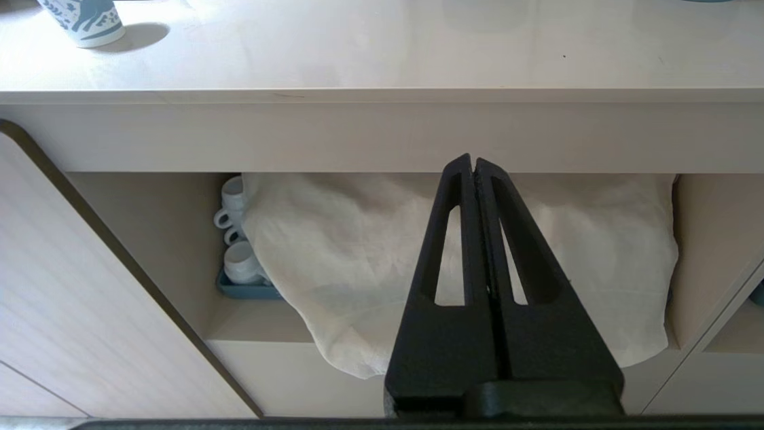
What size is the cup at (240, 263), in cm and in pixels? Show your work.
Actual size ≈ 7.5 cm
Edge pixels: (231, 246), (251, 284)
Size in pixels = √((251 - 231)² + (284 - 246)²) = 43 px
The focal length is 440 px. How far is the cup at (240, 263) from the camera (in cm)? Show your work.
Distance = focal length · actual size / size in pixels = 440 · 7.5 / 43 = 76.7 cm
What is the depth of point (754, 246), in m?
0.541
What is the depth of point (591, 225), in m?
0.659
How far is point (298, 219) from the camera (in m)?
0.716
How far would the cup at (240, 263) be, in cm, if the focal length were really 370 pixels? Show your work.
Distance = focal length · actual size / size in pixels = 370 · 7.5 / 43 = 64.5 cm
